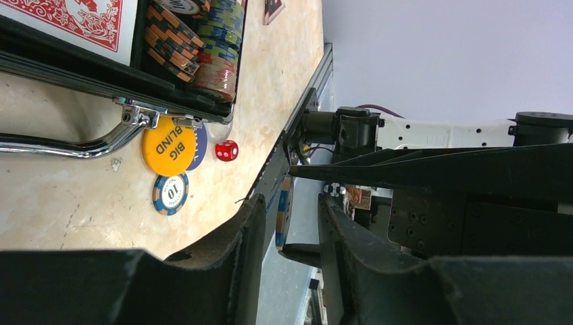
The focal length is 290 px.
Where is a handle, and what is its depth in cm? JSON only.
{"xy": [68, 145], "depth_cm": 14.9}
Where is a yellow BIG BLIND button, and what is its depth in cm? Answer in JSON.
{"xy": [168, 145], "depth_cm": 22.0}
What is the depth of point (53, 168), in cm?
15.0
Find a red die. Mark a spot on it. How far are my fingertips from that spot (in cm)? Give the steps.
Where the fingertips would meet: pixel (291, 200), depth ≈ 14.9 cm
Red die: pixel (226, 151), depth ≈ 29.5 cm
Ahead = object depth - fingertip depth = 29.5 - 14.9 = 14.6 cm
Right of the fingertips ≈ -6.6 cm
Down from the fingertips ≈ -3.1 cm
Straight-line distance = √(ahead² + right² + down²) = √(14.6² + (-6.6)² + (-3.1)²) = 16.3 cm
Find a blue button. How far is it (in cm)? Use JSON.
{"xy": [201, 145], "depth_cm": 26.6}
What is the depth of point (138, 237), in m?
0.21
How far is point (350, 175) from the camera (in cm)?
14.4
